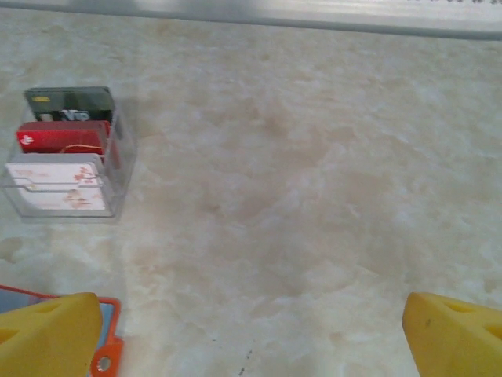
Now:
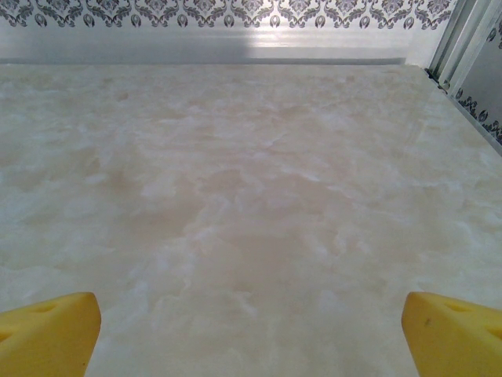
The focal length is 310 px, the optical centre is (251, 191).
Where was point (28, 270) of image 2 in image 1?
[230, 174]
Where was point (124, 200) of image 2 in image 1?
[277, 139]
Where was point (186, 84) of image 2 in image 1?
[312, 49]
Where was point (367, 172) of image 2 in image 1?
[445, 140]
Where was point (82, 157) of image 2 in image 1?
[246, 105]
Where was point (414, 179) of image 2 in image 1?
[481, 150]
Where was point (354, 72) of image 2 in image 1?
[456, 47]
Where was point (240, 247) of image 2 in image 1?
[351, 178]
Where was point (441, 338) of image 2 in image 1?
on the gripper
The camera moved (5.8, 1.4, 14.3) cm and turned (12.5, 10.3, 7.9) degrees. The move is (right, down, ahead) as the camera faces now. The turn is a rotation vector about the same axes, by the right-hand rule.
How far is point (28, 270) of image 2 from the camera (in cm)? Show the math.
Match in image 1: (230, 174)
Lens distortion: small
Without the rotation = (230, 174) rotated by (-12.5, -10.3, -7.9) degrees = (175, 250)
Parallax in x = 175 - 28 = 147 px
Pixels from centre = 175 - 251 = -76 px
Depth = (focal length * move right - pixels from centre * move ahead) / parallax = (310 * 5.8 - (-76) * 14.3) / 147 = (1798 - (-1086.8)) / 147 = 2884.8 / 147 = 19.6 cm
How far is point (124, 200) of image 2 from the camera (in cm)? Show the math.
Match in image 1: (277, 139)
Lens distortion: small
Without the rotation = (277, 139) rotated by (-12.5, -10.3, -7.9) degrees = (218, 208)
Parallax in x = 218 - 124 = 94 px
Pixels from centre = 218 - 251 = -33 px
Depth = (focal length * move right - pixels from centre * move ahead) / parallax = (310 * 5.8 - (-33) * 14.3) / 94 = (1798 - (-471.9)) / 94 = 2269.9 / 94 = 24.1 cm
